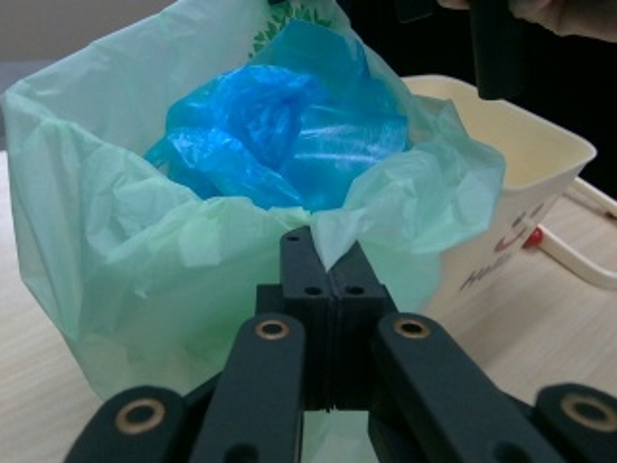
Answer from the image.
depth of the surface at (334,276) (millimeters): 92
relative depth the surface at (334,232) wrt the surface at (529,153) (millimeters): -261
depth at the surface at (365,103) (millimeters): 195
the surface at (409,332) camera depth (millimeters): 75
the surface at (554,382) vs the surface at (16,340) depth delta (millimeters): 74
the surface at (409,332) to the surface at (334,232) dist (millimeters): 43
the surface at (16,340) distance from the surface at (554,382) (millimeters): 393
